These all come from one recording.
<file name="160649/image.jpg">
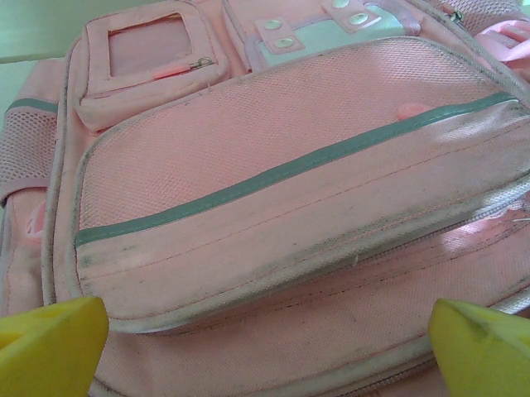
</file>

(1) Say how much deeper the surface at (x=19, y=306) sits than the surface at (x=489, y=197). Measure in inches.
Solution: 1.3
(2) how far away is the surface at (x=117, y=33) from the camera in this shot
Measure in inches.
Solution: 11.3
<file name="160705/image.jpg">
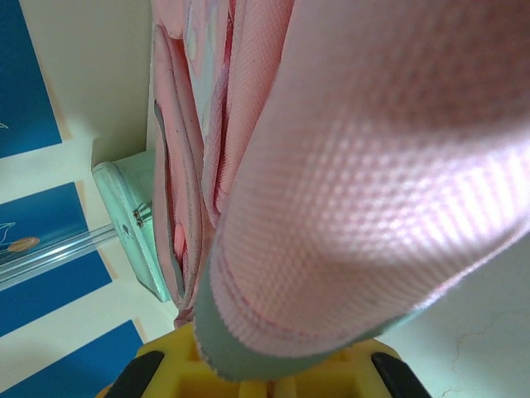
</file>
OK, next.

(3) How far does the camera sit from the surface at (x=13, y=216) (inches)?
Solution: 24.5
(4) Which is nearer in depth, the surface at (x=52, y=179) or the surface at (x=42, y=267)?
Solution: surface at (x=52, y=179)
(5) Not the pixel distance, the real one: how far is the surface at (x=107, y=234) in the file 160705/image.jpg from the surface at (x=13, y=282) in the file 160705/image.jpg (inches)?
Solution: 8.9
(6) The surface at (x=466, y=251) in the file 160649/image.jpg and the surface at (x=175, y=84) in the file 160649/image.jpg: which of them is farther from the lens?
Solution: surface at (x=175, y=84) in the file 160649/image.jpg
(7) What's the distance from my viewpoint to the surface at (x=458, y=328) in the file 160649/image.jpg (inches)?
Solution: 3.2
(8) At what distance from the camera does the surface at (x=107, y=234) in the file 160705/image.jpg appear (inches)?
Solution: 34.1
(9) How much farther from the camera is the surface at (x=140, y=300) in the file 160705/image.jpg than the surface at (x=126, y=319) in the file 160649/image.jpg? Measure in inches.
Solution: 28.0
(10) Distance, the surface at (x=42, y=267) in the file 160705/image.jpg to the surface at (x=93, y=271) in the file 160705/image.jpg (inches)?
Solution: 4.5
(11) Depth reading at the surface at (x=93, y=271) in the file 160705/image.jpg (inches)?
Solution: 32.6
